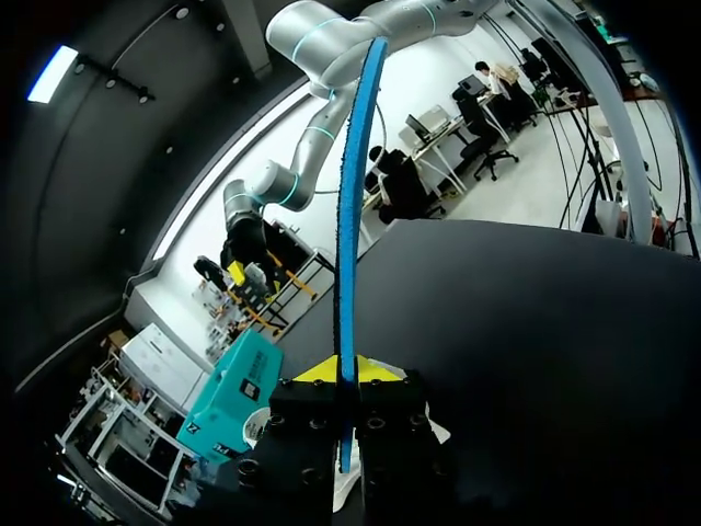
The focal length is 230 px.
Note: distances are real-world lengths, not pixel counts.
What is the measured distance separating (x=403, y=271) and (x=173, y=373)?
128.36 inches

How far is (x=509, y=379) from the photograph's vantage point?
0.580ft

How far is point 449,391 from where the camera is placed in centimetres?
22.7

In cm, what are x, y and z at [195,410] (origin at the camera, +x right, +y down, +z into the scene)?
(-50.5, 46.7, 53.2)

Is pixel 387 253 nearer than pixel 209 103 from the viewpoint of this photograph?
Yes

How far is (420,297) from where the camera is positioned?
16.94 inches

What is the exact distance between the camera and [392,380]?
0.09 m

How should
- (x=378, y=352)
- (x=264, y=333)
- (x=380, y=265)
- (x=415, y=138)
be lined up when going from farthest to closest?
(x=264, y=333), (x=415, y=138), (x=380, y=265), (x=378, y=352)

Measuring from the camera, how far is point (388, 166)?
81.78 inches

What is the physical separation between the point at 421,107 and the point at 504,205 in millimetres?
2290

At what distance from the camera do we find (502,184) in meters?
1.97

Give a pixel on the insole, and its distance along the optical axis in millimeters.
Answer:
(351, 219), 79 millimeters

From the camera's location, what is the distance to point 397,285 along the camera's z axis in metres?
0.54

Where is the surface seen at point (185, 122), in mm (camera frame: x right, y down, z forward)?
(-2152, -1938, 2019)

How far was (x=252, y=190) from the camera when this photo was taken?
0.54 metres

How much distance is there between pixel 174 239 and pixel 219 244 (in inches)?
35.26

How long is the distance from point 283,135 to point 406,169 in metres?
1.88

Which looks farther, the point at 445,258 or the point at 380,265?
the point at 380,265
